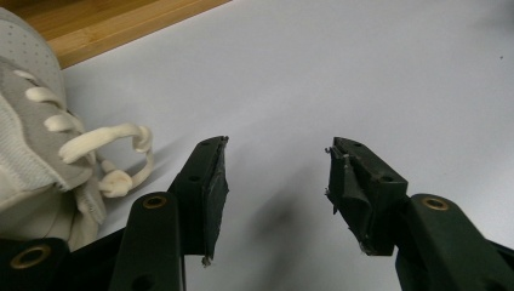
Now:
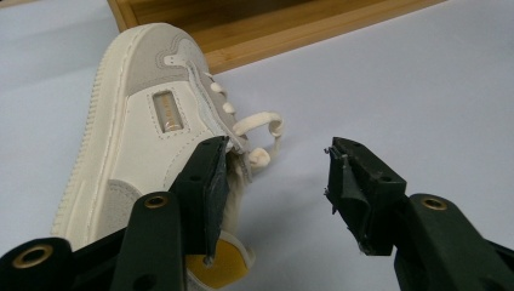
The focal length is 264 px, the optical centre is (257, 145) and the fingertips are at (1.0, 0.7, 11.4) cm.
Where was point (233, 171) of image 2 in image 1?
[76, 209]
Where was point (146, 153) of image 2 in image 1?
out of view
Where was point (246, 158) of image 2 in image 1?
[93, 188]
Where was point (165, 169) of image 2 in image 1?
out of view
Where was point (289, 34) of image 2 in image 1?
[176, 0]
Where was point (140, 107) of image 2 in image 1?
out of view
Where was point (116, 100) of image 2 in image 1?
out of view
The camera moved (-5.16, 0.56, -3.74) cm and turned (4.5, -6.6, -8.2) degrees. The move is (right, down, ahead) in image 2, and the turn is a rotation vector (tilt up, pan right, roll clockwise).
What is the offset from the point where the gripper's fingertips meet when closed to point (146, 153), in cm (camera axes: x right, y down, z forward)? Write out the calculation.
Same point in image 1: out of view, so can't triangulate
Depth ≈ 10.8 cm
Right of the camera = (x - centre x) · depth / focal length = (146 - 257) · 10.8 / 264 = -4.5 cm
Down from the camera = (y - centre y) · depth / focal length = (153 - 145) · 10.8 / 264 = 0.3 cm
From the fingertips = (right, down, depth) - fingertips = (-4.5, 0.3, 10.8) - (1.0, 0.7, 11.4) = (-5.5, -0.4, -0.6) cm
Between the fingers? no
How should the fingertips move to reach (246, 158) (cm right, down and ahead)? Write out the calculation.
Same point in image 1: (93, 188)
Lens distortion: small
Without the rotation = (93, 188) rotated by (-4.5, 6.6, 8.2) degrees = (125, 185)
Parallax in x = 125 - 246 = -121 px
Pixels from centre = 125 - 257 = -132 px
Depth = (focal length · move right - pixels from centre · move ahead) / parallax = (264 · (-5.16) - (-132) · (-3.74)) / (-121) = (-1362.24 - 493.68) / (-121) = -1855.92 / (-121) = 15.3 cm
Right of the camera = (x - centre x) · depth / focal length = (246 - 257) · 15.3 / 264 = -0.6 cm
Down from the camera = (y - centre y) · depth / focal length = (158 - 145) · 15.3 / 264 = 0.8 cm
From the fingertips = (right, down, depth) - fingertips = (-0.6, 0.8, 15.3) - (1.0, 0.7, 11.4) = (-1.6, 0.1, 3.9) cm
Between the fingers? no
